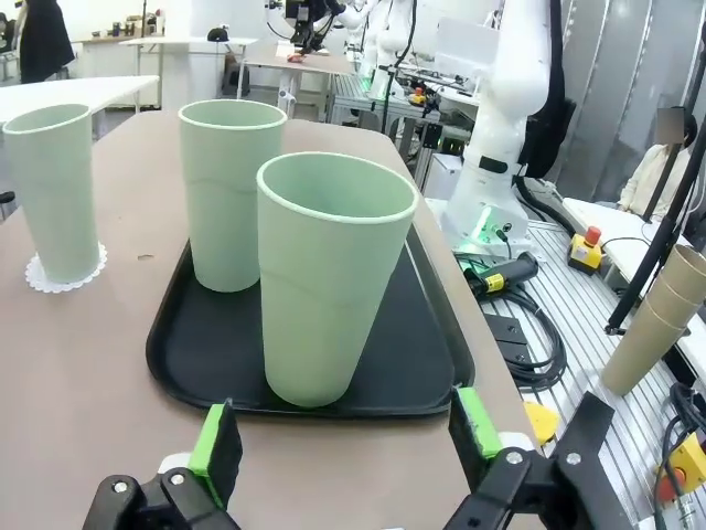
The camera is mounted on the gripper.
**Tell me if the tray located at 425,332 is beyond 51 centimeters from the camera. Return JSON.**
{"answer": false}

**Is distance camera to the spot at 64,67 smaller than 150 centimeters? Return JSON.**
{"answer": false}

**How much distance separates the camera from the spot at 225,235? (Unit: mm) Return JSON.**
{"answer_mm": 300}

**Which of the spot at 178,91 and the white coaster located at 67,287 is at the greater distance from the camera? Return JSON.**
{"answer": "spot at 178,91"}

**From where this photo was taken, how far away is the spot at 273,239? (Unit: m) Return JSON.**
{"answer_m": 0.191}

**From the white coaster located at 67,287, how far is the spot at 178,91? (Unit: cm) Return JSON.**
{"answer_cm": 323.0}

